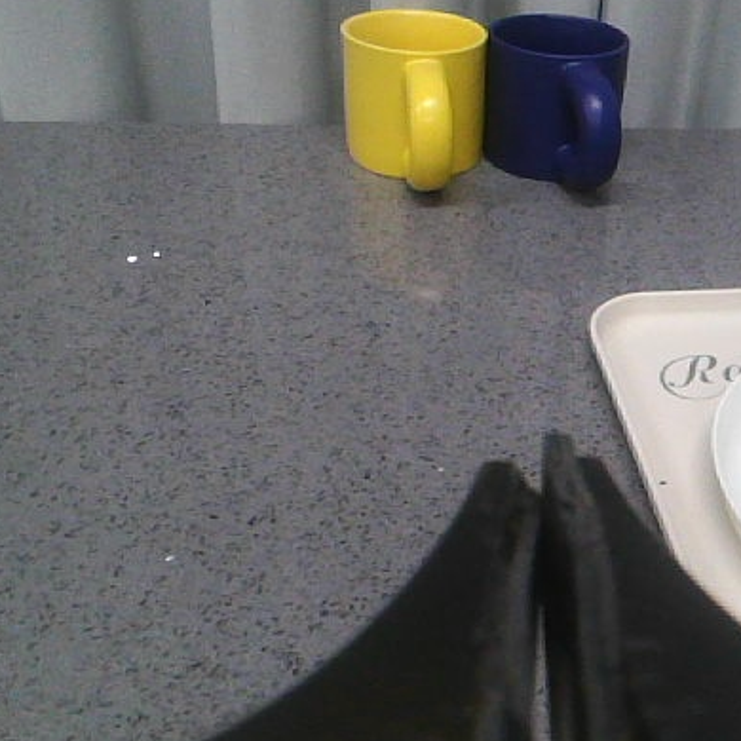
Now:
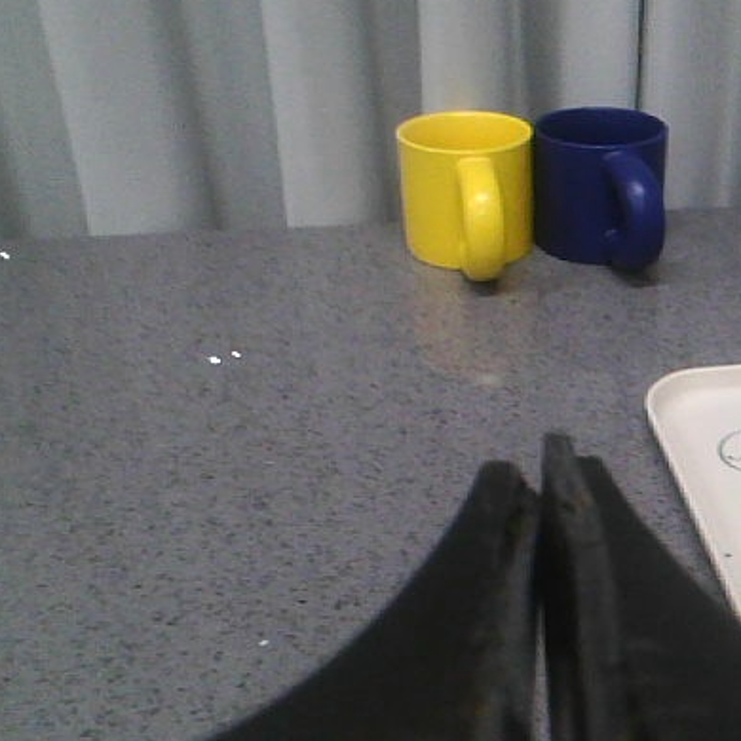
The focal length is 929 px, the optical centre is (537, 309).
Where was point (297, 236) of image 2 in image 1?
[229, 133]
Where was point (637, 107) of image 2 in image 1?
[599, 17]
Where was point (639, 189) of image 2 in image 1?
[596, 103]
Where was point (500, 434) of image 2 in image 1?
[436, 350]
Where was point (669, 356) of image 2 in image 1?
[616, 278]
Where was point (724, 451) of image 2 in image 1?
[666, 377]
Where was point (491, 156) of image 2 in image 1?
[442, 59]
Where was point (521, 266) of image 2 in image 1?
[468, 178]
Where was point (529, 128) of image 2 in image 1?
[483, 31]
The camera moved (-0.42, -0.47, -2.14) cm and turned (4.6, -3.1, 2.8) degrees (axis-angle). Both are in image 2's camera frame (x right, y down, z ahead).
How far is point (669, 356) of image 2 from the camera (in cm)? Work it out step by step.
Same point in image 1: (616, 278)
Lens distortion: small
With the camera's turn undone = (616, 278) rotated by (-4.6, 3.1, -2.8) degrees = (667, 348)
Disparity in y = 348 - 356 = -8 px, too small to triangulate
Depth by eye ≈ 50.7 cm
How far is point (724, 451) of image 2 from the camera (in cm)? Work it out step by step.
Same point in image 1: (666, 377)
Lens distortion: small
With the camera's turn undone = (666, 377) rotated by (-4.6, 3.1, -2.8) degrees = (724, 446)
Disparity in y = 446 - 451 = -5 px, too small to triangulate
Depth by eye ≈ 42.7 cm
